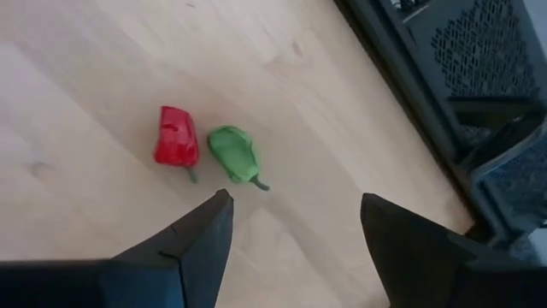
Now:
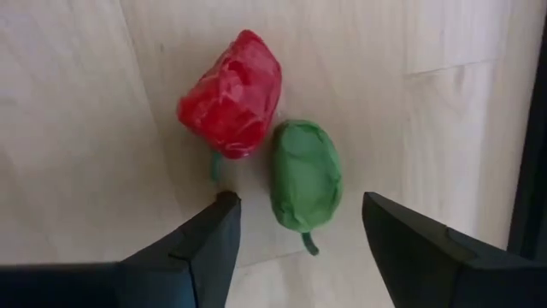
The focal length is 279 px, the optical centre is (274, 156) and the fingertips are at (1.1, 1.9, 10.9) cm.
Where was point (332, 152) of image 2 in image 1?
[242, 135]
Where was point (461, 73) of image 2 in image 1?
[295, 44]
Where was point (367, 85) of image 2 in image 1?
[245, 85]
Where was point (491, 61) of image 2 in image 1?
[309, 28]
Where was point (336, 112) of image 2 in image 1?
[238, 110]
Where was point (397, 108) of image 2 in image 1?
[270, 86]
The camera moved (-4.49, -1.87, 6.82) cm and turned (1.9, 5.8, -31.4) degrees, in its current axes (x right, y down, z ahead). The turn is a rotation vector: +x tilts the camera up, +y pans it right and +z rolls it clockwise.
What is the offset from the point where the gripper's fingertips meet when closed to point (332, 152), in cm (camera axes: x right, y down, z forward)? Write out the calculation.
Match in image 1: (242, 135)
Lens distortion: small
Corrected for the turn = (242, 135) rotated by (-1.9, -5.8, 31.4) degrees = (228, 122)
Disparity in x = 228 − 332 = -104 px
Pixels from centre = 228 − 274 = -46 px
Depth = (focal length × move right − pixels from centre × move ahead) ÷ disparity = (279 × (-4.49) − (-46) × 6.82) ÷ (-104) = (-1252.71 − (-313.72)) ÷ (-104) = -938.99 ÷ (-104) = 9.0 cm
Right of the camera = (x − centre x) × depth ÷ focal length = (332 − 274) × 9.0 ÷ 279 = 1.9 cm
Down from the camera = (y − centre y) × depth ÷ focal length = (152 − 156) × 9.0 ÷ 279 = -0.1 cm
Offset = (right, down, depth) − fingertips = (1.9, -0.1, 9.0) − (1.1, 1.9, 10.9) = (0.8, -2.0, -1.9) cm
Between the fingers? no
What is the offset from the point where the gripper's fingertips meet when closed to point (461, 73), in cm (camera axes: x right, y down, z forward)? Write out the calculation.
Match in image 1: (295, 44)
Lens distortion: small
Corrected for the turn = (295, 44) rotated by (-1.9, -5.8, 31.4) degrees = (319, 75)
Disparity in x = 319 − 461 = -142 px
Pixels from centre = 319 − 274 = 45 px
Depth = (focal length × move right − pixels from centre × move ahead) ÷ disparity = (279 × (-4.49) − 45 × 6.82) ÷ (-142) = (-1252.71 − 306.9) ÷ (-142) = -1559.61 ÷ (-142) = 11.0 cm
Right of the camera = (x − centre x) × depth ÷ focal length = (461 − 274) × 11.0 ÷ 279 = 7.4 cm
Down from the camera = (y − centre y) × depth ÷ focal length = (73 − 156) × 11.0 ÷ 279 = -3.3 cm
Offset = (right, down, depth) − fingertips = (7.4, -3.3, 11.0) − (1.1, 1.9, 10.9) = (6.3, -5.2, 0.1) cm
Between the fingers? no
